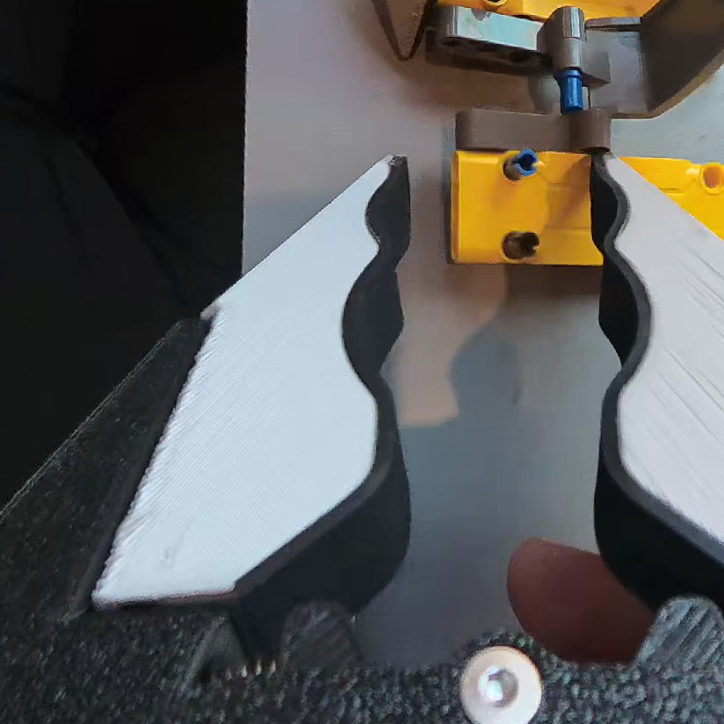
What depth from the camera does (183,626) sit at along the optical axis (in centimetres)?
6.8

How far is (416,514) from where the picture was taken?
0.149 meters

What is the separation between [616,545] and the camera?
2.97 inches

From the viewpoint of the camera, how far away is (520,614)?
0.146m

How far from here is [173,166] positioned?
1.115 feet

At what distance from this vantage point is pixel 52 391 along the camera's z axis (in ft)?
0.806

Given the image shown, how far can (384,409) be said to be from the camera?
8.3 cm

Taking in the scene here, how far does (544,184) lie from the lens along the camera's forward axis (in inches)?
5.46
